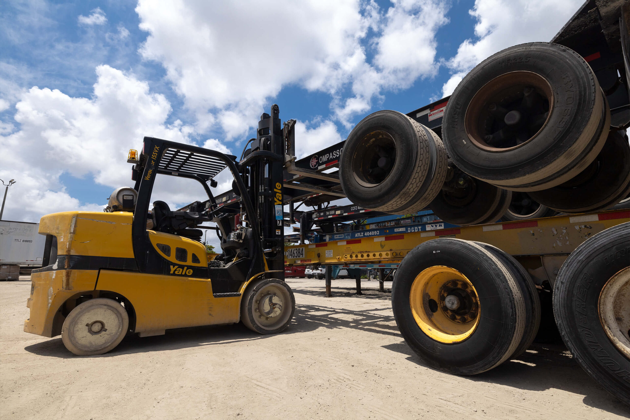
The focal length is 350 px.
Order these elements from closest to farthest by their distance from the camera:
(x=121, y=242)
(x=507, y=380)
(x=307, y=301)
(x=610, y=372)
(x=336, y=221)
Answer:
(x=610, y=372), (x=507, y=380), (x=121, y=242), (x=307, y=301), (x=336, y=221)

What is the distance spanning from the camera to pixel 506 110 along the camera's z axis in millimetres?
3412

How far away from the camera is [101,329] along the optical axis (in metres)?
4.20

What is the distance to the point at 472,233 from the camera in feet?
13.3

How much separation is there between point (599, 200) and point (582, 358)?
6.80 feet

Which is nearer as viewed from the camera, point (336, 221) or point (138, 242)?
point (138, 242)

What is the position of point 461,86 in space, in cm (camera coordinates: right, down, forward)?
(147, -124, 352)

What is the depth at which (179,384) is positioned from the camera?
3070 millimetres

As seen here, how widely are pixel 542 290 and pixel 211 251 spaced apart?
5925 millimetres

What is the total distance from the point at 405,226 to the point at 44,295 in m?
4.95

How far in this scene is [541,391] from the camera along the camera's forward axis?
2.88 meters

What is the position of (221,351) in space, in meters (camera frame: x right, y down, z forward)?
(-1.16, 1.75, 4.34)

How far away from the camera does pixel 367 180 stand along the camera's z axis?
15.1 feet

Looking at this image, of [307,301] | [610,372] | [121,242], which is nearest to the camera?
[610,372]

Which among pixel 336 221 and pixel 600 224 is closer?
pixel 600 224

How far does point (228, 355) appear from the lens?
410 centimetres

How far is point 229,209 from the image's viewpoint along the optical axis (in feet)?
28.0

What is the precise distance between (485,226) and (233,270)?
3.64m

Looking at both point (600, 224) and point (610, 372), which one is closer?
point (610, 372)

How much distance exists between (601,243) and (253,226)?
4531mm

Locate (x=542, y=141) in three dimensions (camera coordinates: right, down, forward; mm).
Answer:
(1868, -562, 2885)

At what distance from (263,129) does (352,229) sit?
986cm

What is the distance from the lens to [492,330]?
10.1ft
